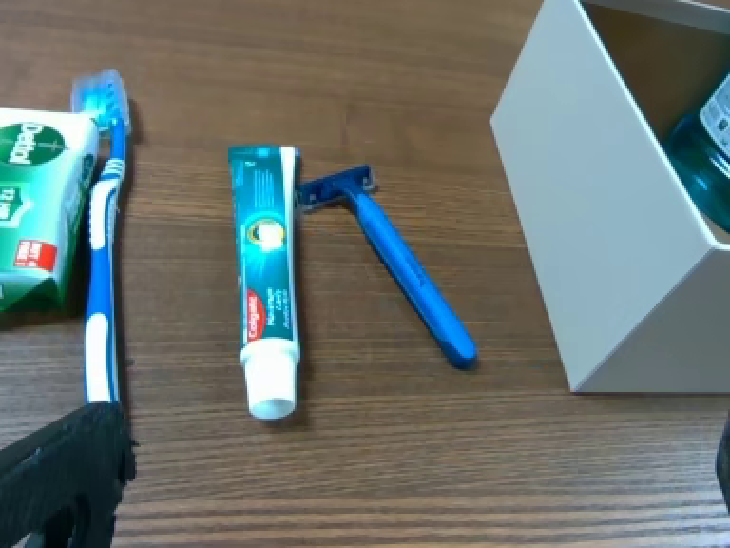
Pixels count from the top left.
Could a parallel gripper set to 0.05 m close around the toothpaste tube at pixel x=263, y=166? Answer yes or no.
yes
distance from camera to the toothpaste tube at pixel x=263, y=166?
I'd estimate 288 mm.
